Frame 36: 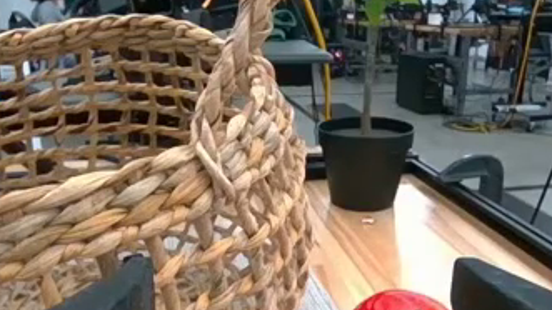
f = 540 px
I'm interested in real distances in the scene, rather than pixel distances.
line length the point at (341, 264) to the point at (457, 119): 479.0 cm
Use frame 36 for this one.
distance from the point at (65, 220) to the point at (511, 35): 532.7 cm
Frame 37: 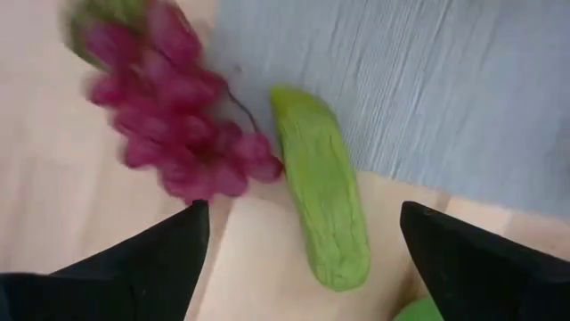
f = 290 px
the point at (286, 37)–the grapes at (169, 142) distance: 9.8 cm
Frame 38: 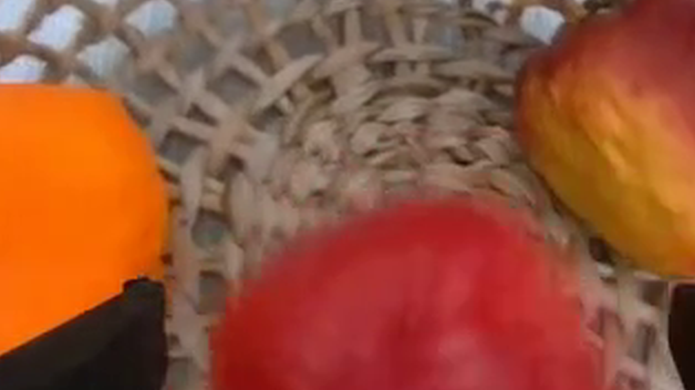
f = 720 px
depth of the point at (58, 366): 7.7 cm
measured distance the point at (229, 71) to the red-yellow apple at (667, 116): 14.0 cm
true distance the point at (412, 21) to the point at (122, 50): 10.3 cm
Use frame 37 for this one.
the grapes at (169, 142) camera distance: 14.5 cm
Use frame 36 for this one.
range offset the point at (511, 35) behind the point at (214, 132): 470.4 cm
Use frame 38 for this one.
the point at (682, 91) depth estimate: 18.9 cm
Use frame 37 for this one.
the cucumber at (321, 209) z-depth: 15.8 cm
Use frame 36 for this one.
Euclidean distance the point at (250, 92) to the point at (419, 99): 526.2 cm
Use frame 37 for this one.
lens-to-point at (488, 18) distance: 18.1 cm
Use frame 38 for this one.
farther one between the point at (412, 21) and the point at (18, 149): the point at (412, 21)
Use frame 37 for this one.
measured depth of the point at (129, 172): 19.0 cm
